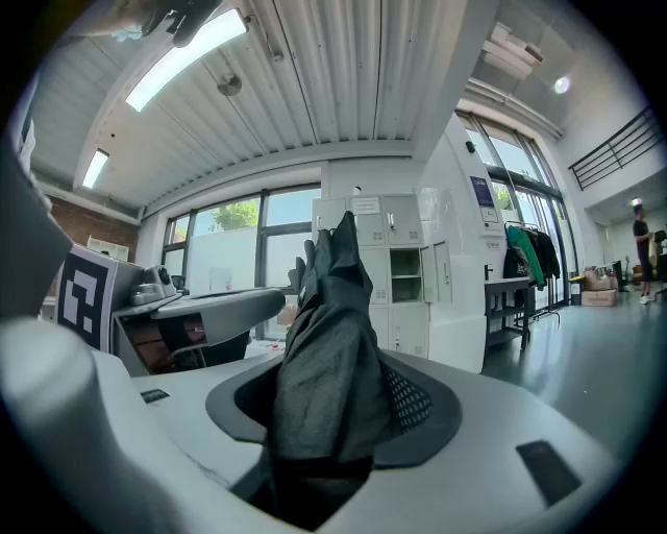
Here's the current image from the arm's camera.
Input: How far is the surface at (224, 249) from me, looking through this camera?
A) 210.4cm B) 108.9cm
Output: A) 210.4cm
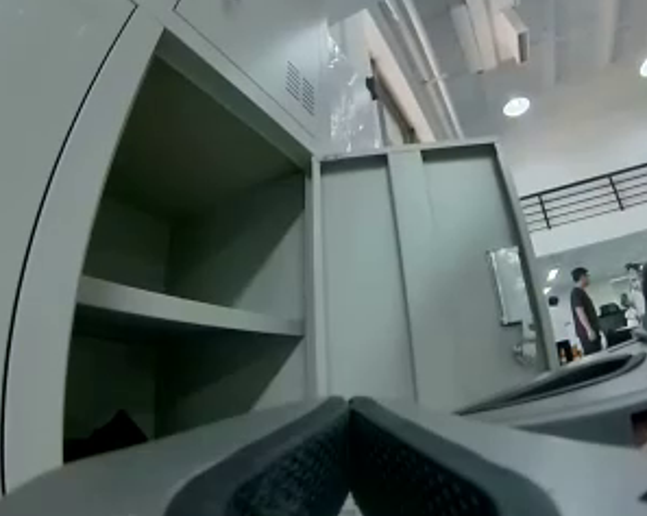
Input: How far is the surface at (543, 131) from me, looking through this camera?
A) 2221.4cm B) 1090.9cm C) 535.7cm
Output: C) 535.7cm
